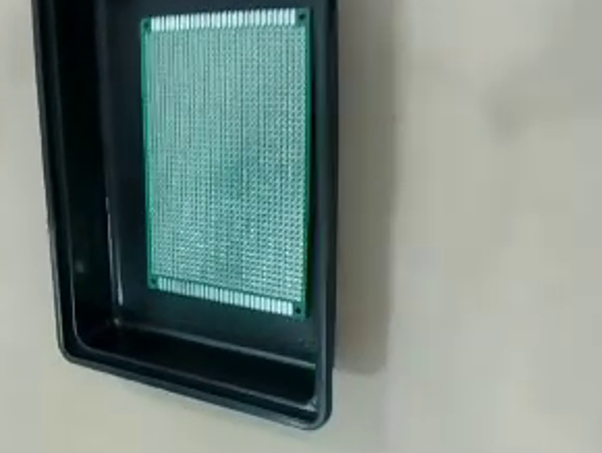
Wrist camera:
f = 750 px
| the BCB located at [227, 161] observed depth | 29.5 cm |
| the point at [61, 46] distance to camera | 29.7 cm |
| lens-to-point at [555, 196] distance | 24.1 cm |
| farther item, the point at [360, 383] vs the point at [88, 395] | The point at [88, 395] |
